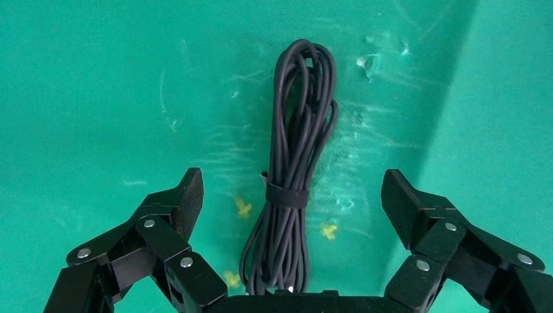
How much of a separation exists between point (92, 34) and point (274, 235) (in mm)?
186

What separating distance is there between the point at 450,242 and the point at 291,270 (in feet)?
0.406

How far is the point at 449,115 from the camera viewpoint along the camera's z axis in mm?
182

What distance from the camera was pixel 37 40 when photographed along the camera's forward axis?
19.9 centimetres

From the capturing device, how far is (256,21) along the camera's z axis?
18.2 cm

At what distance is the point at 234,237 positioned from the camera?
215 millimetres

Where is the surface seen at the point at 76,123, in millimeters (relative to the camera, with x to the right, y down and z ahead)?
(-149, -27, 208)

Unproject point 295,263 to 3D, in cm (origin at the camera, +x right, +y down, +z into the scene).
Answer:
(1.2, 7.2, 19.6)

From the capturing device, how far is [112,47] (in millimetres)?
194

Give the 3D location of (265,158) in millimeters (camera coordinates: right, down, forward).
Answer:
(-9, -1, 200)

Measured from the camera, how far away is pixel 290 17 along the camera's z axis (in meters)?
0.180

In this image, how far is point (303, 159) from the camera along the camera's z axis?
0.179 m

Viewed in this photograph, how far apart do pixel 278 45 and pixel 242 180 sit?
0.095m

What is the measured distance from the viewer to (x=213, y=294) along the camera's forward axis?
7.4 cm

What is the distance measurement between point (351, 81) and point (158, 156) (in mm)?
145

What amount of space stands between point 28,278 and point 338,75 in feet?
1.002

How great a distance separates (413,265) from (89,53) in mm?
231

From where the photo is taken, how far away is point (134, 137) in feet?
0.676
